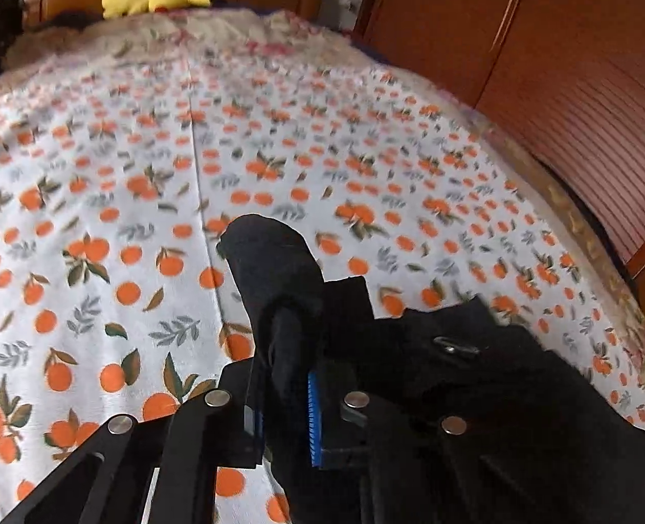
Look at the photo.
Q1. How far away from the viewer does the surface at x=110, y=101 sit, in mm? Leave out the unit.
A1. 399

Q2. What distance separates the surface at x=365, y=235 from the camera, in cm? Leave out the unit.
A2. 33.0

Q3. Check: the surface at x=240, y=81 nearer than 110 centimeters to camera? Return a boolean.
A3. True

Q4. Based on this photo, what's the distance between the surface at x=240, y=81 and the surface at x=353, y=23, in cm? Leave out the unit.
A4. 141.4

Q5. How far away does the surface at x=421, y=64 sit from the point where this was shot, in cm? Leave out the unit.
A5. 98.3

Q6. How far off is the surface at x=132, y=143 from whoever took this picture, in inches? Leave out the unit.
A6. 13.3

